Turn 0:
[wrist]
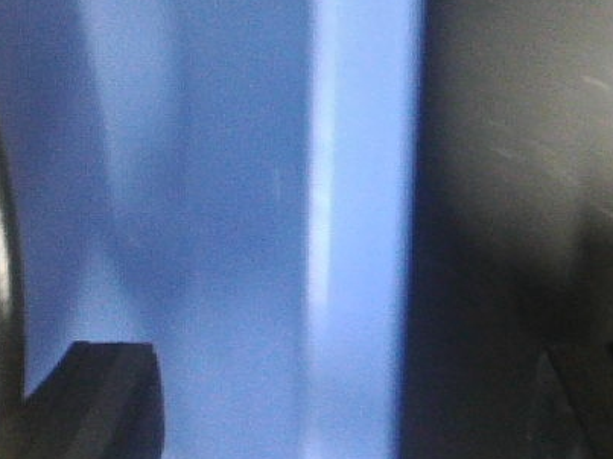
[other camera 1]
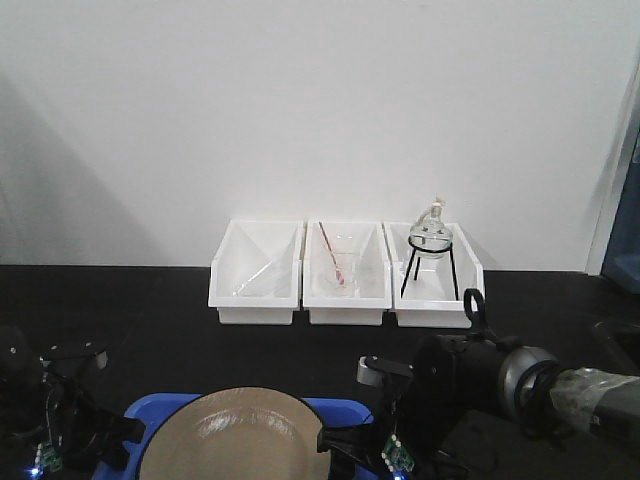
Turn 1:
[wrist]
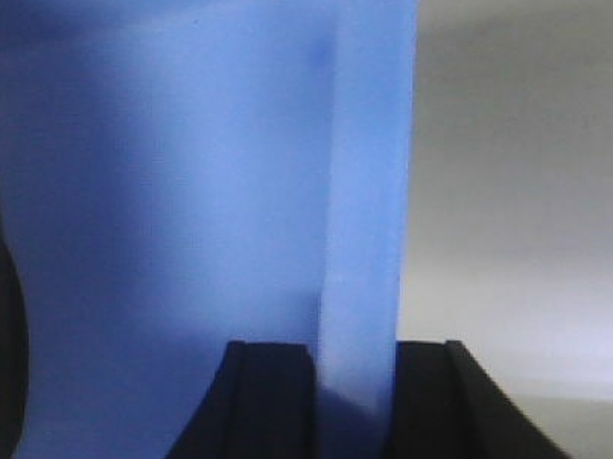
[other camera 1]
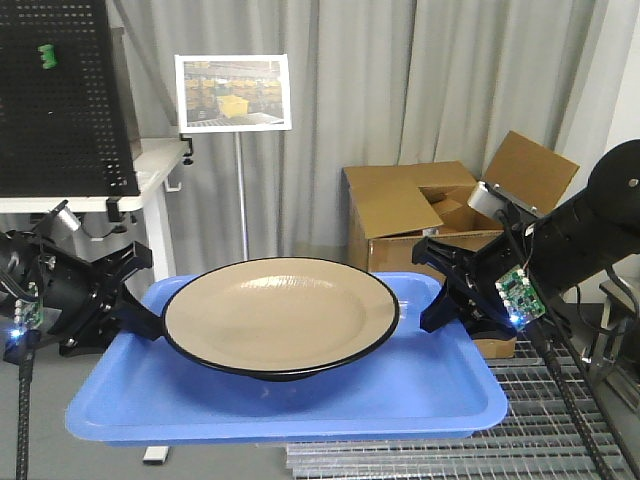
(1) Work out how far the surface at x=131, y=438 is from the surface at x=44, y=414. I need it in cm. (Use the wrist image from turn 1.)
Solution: 2.1 centimeters
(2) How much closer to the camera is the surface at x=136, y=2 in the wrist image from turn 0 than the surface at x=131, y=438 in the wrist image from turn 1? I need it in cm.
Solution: 2.6 centimeters
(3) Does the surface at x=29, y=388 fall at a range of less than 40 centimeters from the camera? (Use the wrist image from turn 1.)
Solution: yes
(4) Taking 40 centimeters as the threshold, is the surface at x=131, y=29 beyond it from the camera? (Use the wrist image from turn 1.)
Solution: no
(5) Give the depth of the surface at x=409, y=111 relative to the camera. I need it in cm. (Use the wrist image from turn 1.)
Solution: 10.6 centimeters
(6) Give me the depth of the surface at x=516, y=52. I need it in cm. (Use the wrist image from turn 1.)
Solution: 114.1 centimeters
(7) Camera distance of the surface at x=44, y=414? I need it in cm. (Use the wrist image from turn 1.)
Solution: 18.8 centimeters
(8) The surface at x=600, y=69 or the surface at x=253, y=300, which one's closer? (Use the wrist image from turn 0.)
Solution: the surface at x=600, y=69
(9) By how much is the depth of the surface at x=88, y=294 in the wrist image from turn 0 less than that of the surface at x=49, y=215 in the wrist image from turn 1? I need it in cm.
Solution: 3.4 centimeters
